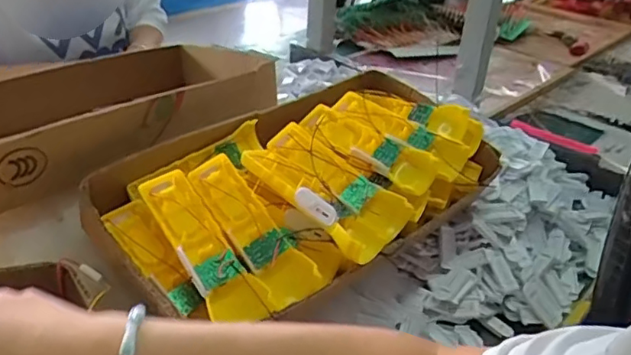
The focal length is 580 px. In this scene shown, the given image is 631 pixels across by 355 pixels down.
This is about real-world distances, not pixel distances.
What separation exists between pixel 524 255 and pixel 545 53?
122.7 centimetres

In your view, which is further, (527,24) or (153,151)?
(527,24)

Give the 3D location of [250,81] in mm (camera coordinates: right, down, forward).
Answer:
(-85, -125, 749)

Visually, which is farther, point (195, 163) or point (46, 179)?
point (195, 163)

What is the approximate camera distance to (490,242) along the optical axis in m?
0.694

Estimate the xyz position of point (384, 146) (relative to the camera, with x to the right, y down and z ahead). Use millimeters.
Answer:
(76, -34, 635)

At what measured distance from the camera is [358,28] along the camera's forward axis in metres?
1.476

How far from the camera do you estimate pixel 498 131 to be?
33.67 inches

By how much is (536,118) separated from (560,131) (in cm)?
7.7

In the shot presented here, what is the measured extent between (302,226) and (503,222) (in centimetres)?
29.4

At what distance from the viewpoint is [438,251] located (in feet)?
2.264

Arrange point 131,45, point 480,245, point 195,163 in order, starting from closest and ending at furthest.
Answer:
1. point 195,163
2. point 480,245
3. point 131,45

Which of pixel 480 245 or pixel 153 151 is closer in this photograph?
pixel 153 151

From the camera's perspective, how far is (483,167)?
0.704m

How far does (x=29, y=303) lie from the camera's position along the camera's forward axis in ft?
1.191

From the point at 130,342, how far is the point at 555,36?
195.9 cm

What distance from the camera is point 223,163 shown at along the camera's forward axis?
54.9cm

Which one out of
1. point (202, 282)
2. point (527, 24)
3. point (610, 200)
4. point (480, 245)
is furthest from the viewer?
point (527, 24)

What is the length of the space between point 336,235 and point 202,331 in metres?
0.192

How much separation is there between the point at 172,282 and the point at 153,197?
0.265 feet

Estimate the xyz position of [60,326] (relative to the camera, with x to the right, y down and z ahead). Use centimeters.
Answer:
(-15.3, 8.9, 34.6)

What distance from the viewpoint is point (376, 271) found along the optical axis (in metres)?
0.652

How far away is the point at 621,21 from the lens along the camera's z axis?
2.191 metres
